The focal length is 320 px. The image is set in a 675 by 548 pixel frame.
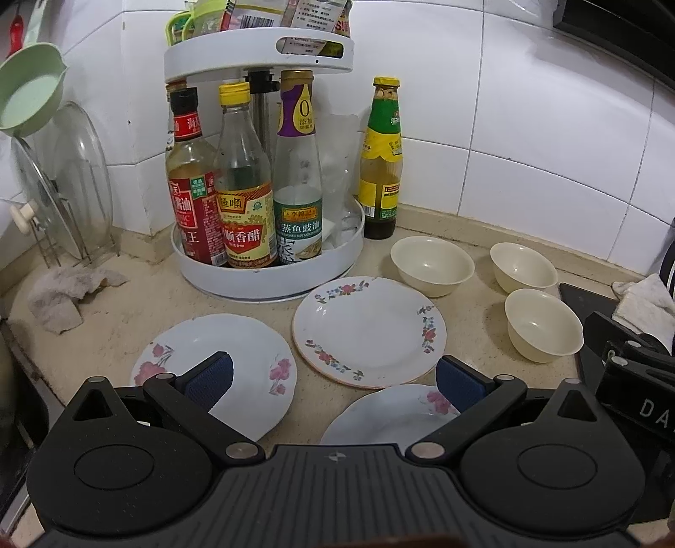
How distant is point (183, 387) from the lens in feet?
0.332

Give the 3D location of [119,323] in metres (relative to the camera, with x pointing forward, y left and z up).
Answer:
(0.353, 0.292, -0.054)

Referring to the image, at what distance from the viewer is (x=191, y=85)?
0.408 m

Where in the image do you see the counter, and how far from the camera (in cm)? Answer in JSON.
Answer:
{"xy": [106, 321], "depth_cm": 35.3}

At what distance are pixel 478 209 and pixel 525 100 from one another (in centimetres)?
21.6

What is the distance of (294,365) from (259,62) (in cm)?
29.9

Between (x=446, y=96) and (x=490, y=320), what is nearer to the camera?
(x=490, y=320)

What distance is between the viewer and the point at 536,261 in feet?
1.413

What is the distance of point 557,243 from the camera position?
1.546 ft

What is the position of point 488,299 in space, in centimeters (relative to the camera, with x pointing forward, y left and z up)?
(41.1, -22.0, -2.3)

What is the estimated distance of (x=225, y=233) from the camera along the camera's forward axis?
1.121 ft

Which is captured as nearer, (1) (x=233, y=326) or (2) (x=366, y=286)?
(1) (x=233, y=326)

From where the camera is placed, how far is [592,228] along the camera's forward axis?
42.3cm

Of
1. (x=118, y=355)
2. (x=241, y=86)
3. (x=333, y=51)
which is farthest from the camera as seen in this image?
(x=118, y=355)

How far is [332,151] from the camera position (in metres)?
0.397

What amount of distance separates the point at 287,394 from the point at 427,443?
0.231 m

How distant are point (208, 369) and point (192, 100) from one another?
29.0 centimetres

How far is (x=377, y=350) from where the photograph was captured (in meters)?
0.333
